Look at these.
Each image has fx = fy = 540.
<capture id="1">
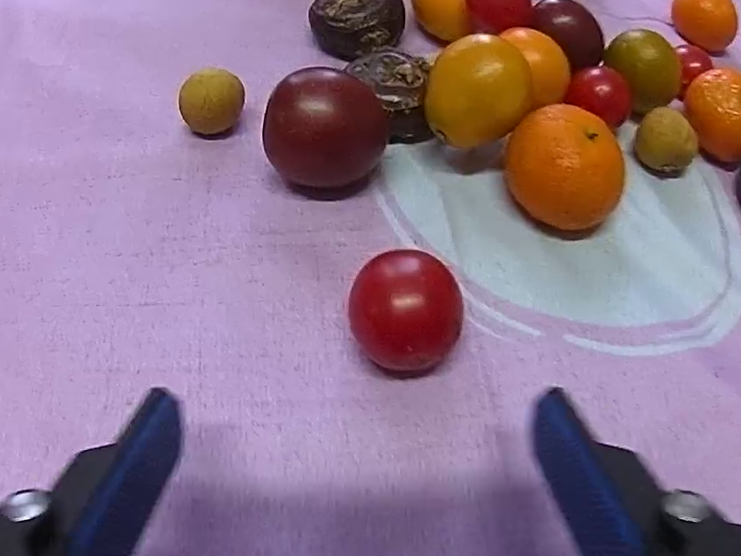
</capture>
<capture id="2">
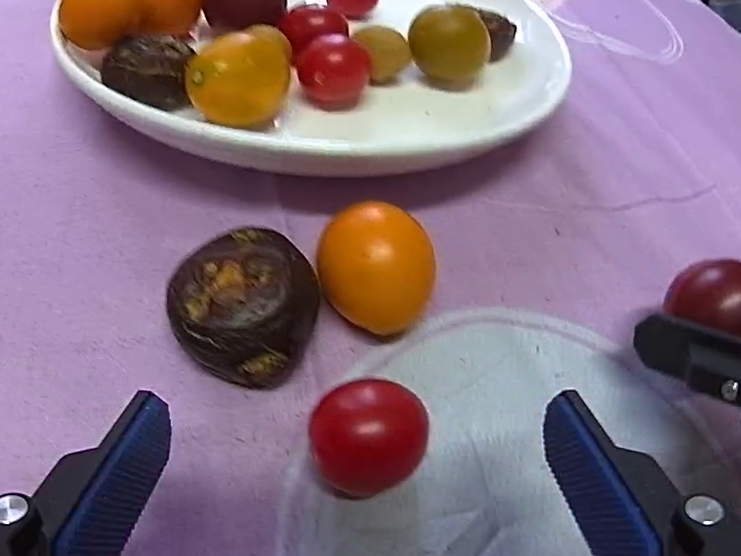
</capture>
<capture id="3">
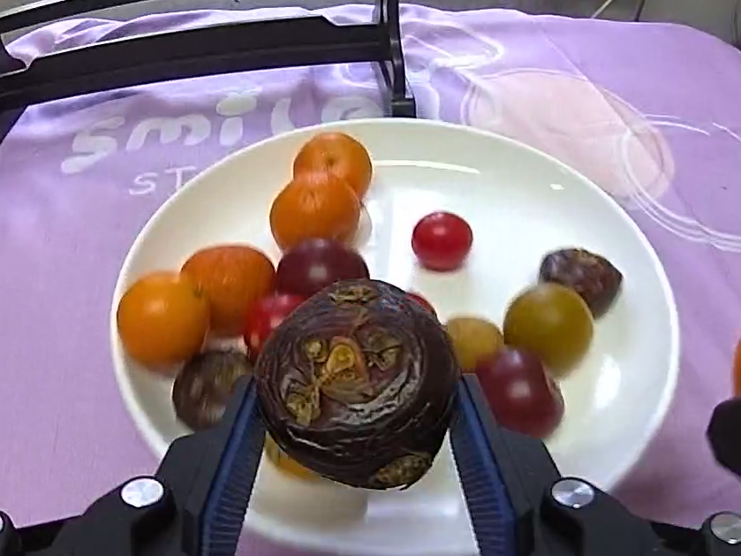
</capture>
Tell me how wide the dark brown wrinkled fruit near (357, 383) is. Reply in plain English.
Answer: Probably around 4.2 centimeters.
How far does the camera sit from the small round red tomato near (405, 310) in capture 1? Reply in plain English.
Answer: Approximately 13.3 centimeters.
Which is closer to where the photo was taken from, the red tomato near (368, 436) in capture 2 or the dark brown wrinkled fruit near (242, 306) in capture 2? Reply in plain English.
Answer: Looks like the red tomato.
